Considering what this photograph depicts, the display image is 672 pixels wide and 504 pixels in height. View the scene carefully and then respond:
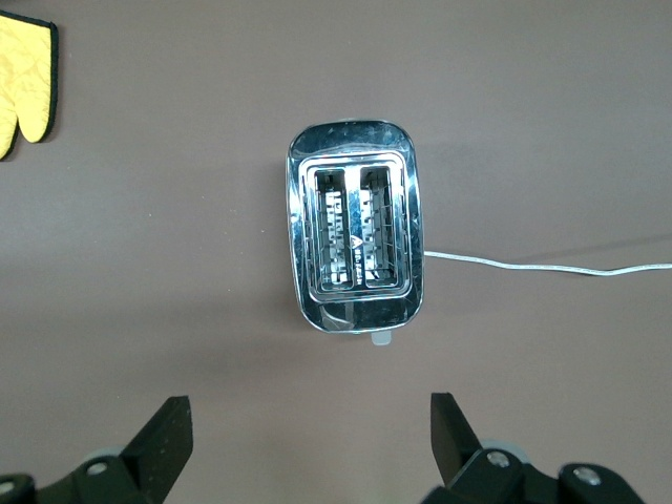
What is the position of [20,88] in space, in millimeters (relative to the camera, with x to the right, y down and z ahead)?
(-474, -246, 601)

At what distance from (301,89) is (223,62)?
12.9 centimetres

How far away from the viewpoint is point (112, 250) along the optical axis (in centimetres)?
64.3

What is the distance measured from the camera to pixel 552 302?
25.93 inches

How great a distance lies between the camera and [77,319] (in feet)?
2.130

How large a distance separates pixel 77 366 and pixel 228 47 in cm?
56.5

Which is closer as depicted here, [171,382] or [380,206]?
[380,206]

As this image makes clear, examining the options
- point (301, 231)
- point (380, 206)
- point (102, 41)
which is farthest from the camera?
point (102, 41)

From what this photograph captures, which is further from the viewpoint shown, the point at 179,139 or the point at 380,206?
the point at 179,139

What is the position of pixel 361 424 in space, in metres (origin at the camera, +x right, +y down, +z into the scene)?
(0.038, 0.284, 0.671)

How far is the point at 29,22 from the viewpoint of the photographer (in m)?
0.599

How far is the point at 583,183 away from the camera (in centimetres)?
64.5

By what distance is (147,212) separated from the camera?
0.640 m

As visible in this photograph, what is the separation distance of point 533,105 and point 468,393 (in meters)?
0.475

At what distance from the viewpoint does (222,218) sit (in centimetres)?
64.3

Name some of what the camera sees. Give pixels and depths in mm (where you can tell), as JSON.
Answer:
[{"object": "cord", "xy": [546, 268]}, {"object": "toaster", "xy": [356, 239], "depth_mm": 476}]

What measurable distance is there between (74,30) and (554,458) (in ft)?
3.401

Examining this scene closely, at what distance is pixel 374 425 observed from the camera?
2.204 feet
